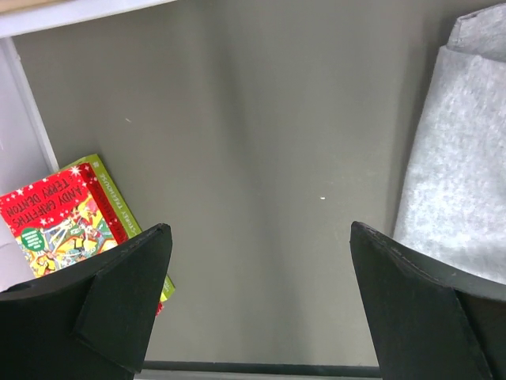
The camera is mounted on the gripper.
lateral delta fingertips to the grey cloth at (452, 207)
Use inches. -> Roughly 6.9 in right for the grey cloth at (452, 207).
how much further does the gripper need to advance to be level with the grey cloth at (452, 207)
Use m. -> About 0.088 m.
